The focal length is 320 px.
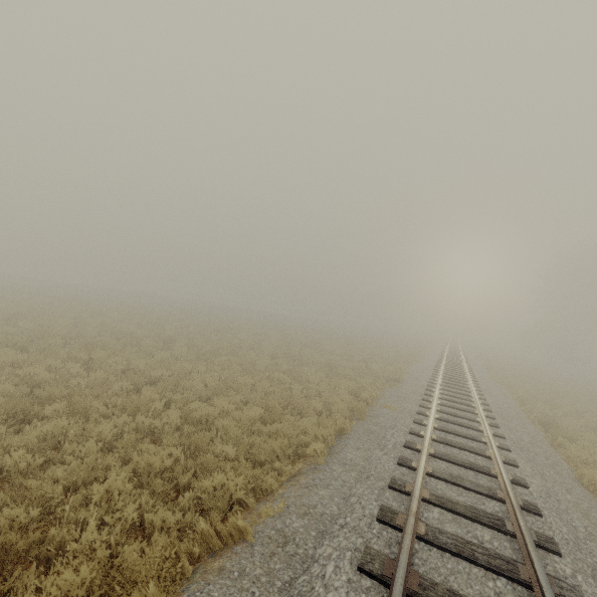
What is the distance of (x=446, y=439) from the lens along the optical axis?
858cm

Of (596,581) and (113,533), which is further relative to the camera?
(596,581)

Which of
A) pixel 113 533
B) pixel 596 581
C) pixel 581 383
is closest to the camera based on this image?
pixel 113 533

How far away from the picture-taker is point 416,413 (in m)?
10.7

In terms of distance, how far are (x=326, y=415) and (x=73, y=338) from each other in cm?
1273

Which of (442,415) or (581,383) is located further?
(581,383)

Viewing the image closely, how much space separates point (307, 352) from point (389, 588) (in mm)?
18821

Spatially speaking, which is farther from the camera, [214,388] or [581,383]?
[581,383]

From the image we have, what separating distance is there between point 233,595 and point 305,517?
1.66m

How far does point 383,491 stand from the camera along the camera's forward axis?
18.5ft

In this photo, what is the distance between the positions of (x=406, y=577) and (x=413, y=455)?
3.87 m

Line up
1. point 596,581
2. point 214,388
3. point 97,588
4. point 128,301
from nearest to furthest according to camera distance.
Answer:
1. point 97,588
2. point 596,581
3. point 214,388
4. point 128,301

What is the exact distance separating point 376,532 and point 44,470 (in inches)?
228

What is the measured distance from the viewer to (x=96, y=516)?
4.48m

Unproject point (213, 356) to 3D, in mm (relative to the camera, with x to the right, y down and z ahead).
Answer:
(-4172, 2882, 15648)

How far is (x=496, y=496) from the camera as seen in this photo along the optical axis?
6023mm

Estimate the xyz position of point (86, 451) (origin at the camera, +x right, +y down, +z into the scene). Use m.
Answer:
(-3.91, 2.85, 5.84)

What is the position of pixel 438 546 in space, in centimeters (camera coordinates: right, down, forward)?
(193, 344, 443)

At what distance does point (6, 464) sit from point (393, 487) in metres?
6.69

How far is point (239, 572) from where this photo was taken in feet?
12.1

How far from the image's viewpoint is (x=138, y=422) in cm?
740

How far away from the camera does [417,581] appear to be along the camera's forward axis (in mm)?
3739

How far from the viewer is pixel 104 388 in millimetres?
9095
